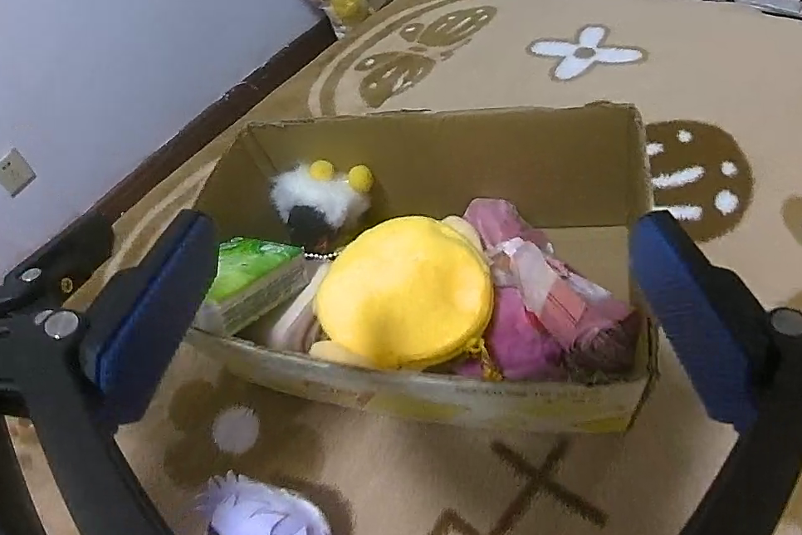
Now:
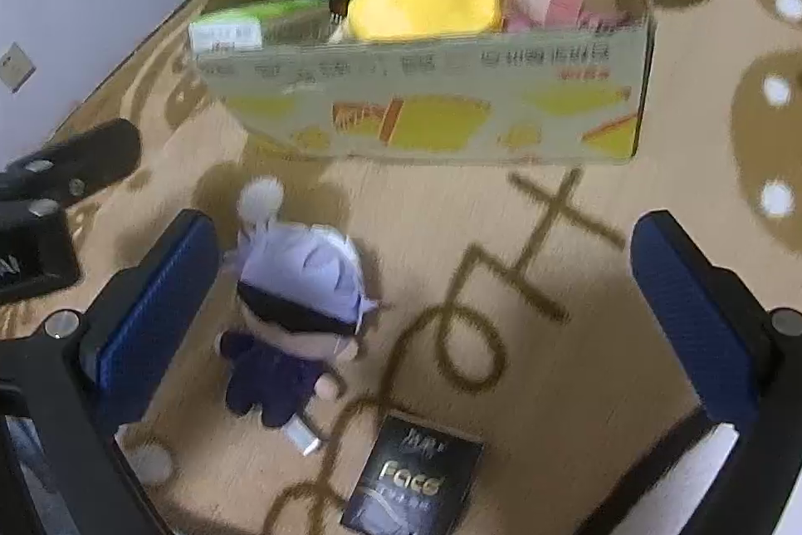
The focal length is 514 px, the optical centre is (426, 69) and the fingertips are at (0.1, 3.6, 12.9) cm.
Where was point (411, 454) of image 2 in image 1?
out of view
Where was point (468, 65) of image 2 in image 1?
[443, 390]
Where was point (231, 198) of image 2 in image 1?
[206, 421]
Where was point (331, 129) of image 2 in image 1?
[305, 389]
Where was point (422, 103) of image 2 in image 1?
[396, 397]
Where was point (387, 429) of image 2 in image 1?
out of view
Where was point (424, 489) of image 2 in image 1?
out of view
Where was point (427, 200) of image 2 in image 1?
[404, 459]
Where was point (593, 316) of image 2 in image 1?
out of view
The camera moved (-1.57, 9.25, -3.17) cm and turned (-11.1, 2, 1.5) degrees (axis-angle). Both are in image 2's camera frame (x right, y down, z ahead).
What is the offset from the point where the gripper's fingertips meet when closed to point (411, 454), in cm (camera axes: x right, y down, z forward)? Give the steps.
Same point in image 1: out of view, so can't triangulate
Estimated depth ≈ 17.8 cm
Right of the camera ≈ -0.7 cm
Down from the camera ≈ 16.8 cm
From the fingertips = (right, down, depth) - fingertips = (-0.7, 16.8, 17.8) - (0.1, 3.6, 12.9) = (-0.8, 13.2, 4.9) cm
Between the fingers? no
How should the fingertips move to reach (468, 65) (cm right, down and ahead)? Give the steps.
Same point in image 1: (443, 390)
Lens distortion: too large to triangulate
Estimated depth ≈ 22.7 cm
Right of the camera = (x - centre x) · depth / focal length = (468 - 426) · 22.7 / 514 = 1.9 cm
Down from the camera = (y - centre y) · depth / focal length = (65 - 69) · 22.7 / 514 = -0.2 cm
From the fingertips = (right, down, depth) - fingertips = (1.9, -0.2, 22.7) - (0.1, 3.6, 12.9) = (1.8, -3.8, 9.8) cm
Between the fingers? no
